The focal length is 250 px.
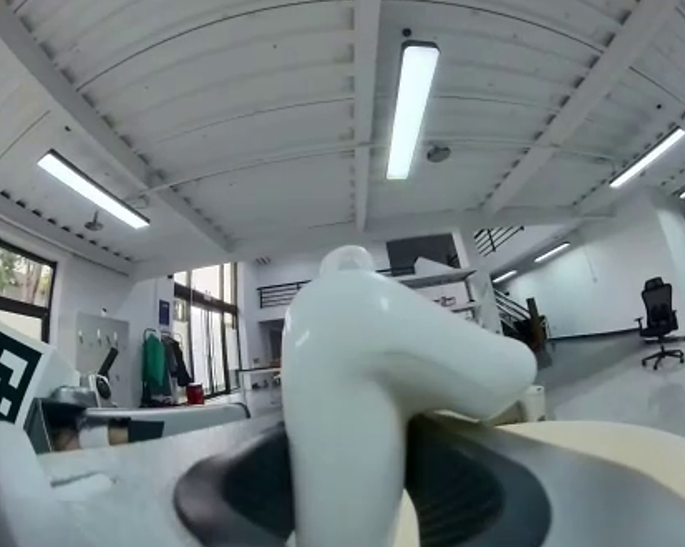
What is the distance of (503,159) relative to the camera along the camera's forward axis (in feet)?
7.932

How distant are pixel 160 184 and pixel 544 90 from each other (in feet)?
11.685

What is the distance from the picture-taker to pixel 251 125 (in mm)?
1794

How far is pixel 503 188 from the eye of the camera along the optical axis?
283.1cm

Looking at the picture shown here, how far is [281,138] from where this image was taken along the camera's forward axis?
197.6 centimetres

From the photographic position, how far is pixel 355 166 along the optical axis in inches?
92.29

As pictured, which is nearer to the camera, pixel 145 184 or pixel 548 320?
pixel 145 184

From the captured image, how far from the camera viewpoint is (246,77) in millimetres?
1393

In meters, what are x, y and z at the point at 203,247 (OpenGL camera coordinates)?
(-2.087, 0.397, -3.524)

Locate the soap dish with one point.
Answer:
(364,396)

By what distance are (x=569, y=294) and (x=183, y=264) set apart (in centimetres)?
718.0

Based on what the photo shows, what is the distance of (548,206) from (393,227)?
2.771m

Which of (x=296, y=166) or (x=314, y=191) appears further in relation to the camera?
(x=314, y=191)

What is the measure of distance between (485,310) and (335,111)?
9.207 ft

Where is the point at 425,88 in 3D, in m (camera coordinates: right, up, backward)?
(0.467, 1.099, -1.244)

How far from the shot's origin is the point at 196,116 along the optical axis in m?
1.594

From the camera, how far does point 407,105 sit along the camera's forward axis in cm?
137.2

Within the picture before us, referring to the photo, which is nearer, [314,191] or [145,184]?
[145,184]
